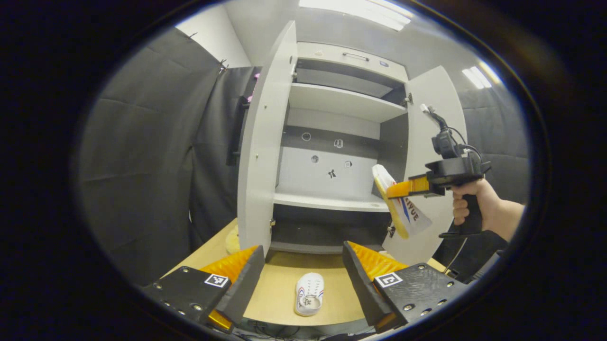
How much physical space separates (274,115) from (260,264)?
1.159 feet

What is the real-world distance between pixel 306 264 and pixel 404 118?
0.843 meters

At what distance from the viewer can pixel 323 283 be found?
15.58 inches

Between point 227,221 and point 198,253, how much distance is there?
52.4 centimetres

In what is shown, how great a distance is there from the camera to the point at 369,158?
31.46 inches

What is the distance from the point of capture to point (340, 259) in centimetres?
56.9

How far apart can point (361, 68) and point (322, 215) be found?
32.96 inches

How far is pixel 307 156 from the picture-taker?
0.776 m

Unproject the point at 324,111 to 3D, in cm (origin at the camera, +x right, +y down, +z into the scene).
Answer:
(10.2, -36.8, 75.2)

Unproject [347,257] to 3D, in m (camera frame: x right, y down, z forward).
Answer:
(0.041, 0.094, 0.121)

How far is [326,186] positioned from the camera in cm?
80.1

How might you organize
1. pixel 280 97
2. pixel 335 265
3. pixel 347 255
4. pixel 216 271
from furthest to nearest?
1. pixel 335 265
2. pixel 280 97
3. pixel 347 255
4. pixel 216 271

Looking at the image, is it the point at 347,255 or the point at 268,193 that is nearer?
the point at 347,255

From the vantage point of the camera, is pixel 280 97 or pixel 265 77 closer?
pixel 265 77

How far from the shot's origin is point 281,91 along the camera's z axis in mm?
366

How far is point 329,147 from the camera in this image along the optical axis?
0.778 metres

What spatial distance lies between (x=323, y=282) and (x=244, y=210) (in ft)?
1.495

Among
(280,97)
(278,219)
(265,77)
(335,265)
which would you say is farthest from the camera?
(278,219)

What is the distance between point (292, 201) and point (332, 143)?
17.31 inches

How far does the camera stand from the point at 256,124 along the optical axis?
0.231 m

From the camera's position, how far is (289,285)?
0.382m

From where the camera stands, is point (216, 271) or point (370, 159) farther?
point (370, 159)

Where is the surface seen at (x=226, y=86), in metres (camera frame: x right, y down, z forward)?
(-0.629, -0.776, 0.909)
